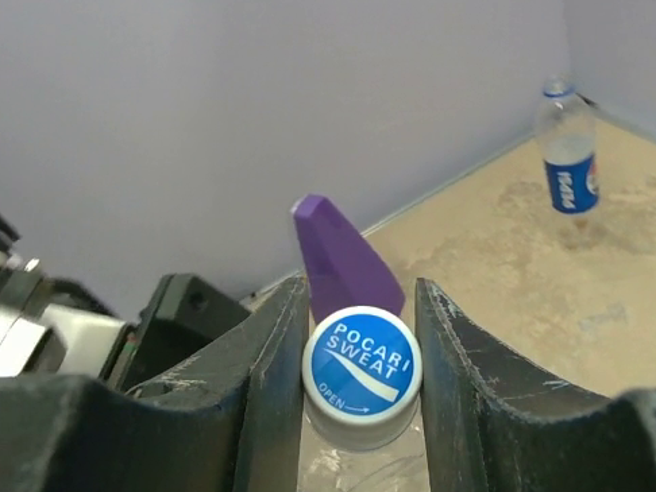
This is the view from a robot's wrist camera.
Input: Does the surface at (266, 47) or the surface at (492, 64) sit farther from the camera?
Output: The surface at (492, 64).
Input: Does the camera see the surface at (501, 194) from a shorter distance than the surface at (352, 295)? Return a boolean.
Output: False
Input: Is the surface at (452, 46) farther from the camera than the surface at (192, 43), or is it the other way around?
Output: The surface at (452, 46).
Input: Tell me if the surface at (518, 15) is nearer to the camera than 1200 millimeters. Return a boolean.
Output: True
